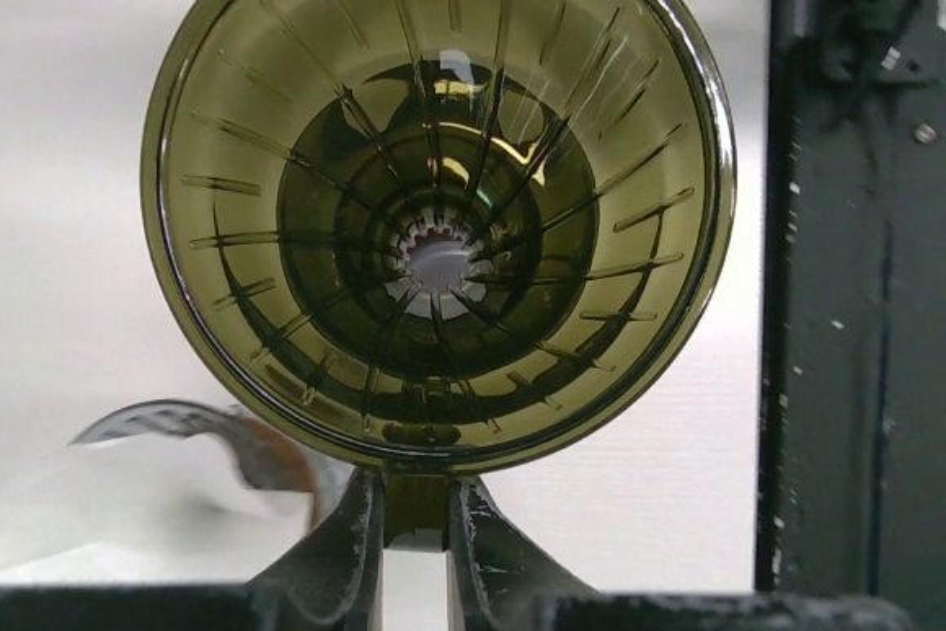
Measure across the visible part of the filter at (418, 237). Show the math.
Actual size ≈ 11.3 cm
Opposite edges: (149, 237), (726, 237)
Apparent size = 726 − 149 = 577 px
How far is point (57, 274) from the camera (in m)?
0.432
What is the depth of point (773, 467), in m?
0.403
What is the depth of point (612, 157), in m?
0.152
